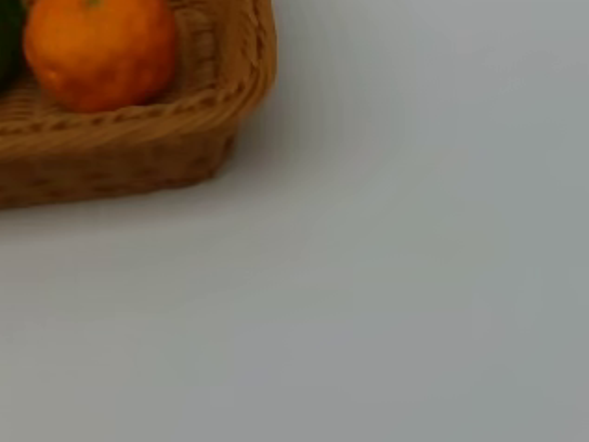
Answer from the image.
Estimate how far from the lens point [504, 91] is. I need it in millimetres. 583 mm
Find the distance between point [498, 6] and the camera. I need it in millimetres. 639 mm
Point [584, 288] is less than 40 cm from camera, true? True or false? false
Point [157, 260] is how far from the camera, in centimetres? 52.6 cm
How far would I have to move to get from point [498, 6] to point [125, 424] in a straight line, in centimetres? 33.0 cm
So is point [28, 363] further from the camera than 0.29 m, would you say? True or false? true
